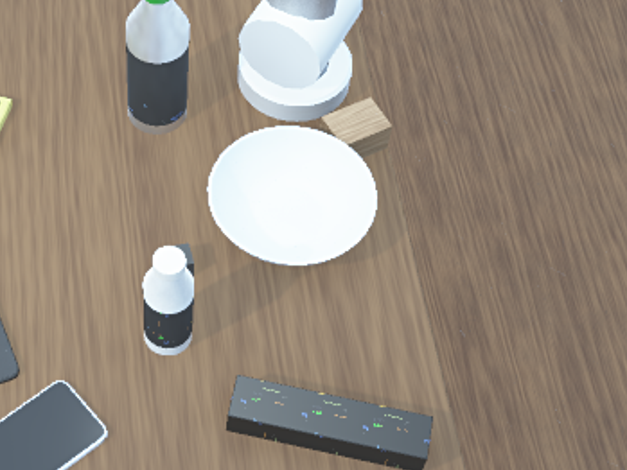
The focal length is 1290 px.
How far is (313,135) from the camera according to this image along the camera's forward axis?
1.378 meters

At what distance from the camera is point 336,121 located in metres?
1.396

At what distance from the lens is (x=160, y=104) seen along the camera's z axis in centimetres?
137.0

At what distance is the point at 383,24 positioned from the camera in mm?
2369
